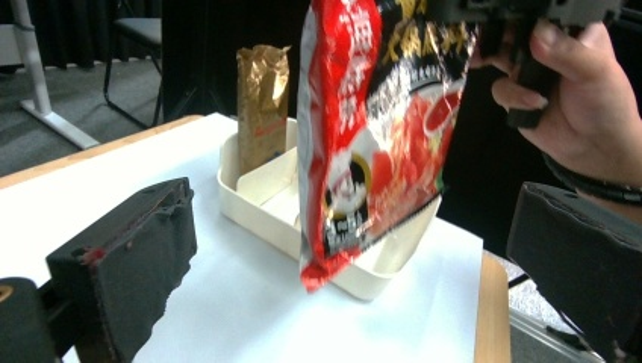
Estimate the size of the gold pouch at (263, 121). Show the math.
Real size ≈ 13.5 cm
Endpoints: (263, 44), (263, 164)
Apparent size = 164 − 44 = 120 px
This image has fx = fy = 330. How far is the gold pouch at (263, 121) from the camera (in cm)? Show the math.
Distance = focal length × real size ÷ apparent size = 330 × 13.5 ÷ 120 = 37.1 cm
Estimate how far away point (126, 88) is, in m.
1.950
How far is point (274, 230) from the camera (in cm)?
34.9
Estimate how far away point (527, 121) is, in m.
0.246
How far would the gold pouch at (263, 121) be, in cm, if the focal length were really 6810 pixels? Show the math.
Distance = focal length × real size ÷ apparent size = 6810 × 13.5 ÷ 120 = 766.1 cm
